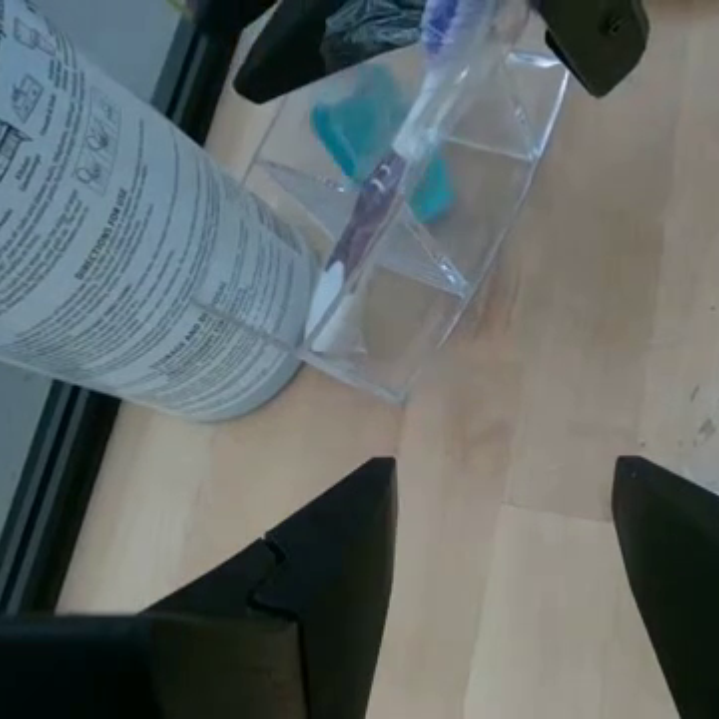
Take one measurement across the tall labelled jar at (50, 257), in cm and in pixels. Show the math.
Actual size ≈ 9.6 cm
Opposite edges: (18, 366), (105, 73)
Size in the image = √((105 − 18)² + (366 − 73)²) = 306 px
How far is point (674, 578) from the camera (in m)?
0.084
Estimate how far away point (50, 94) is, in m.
0.172
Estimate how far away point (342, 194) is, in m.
0.318
